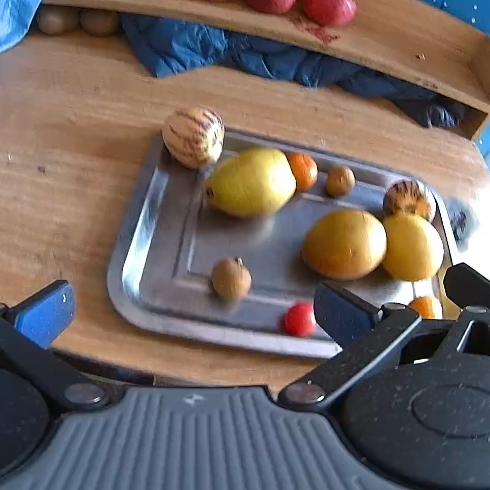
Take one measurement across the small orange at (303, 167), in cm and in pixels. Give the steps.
True span ≈ 3.2 cm
Edges: (299, 153), (310, 187)
Span in pixels = √((310 − 299)² + (187 − 153)²) = 36 px
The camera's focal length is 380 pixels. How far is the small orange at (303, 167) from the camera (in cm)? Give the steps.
Distance = focal length × true span ÷ span in pixels = 380 × 3.2 ÷ 36 = 33.8 cm
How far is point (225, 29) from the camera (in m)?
0.414
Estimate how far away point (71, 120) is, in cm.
35.3
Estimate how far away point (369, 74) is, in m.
0.434
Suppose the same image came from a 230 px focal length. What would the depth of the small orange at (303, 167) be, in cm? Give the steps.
Distance = focal length × true span ÷ span in pixels = 230 × 3.2 ÷ 36 = 20.4 cm
